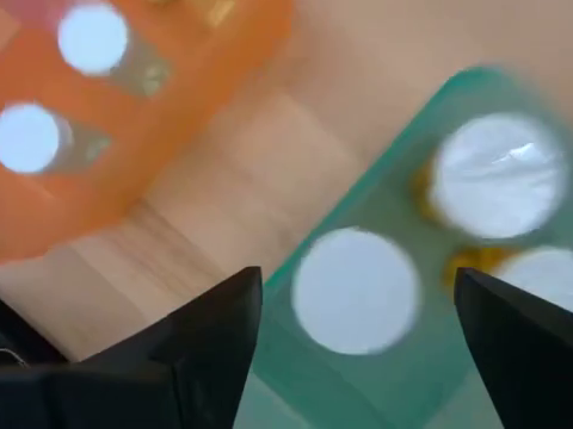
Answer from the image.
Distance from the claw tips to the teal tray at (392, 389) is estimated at twelve centimetres.
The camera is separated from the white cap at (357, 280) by thirteen centimetres.
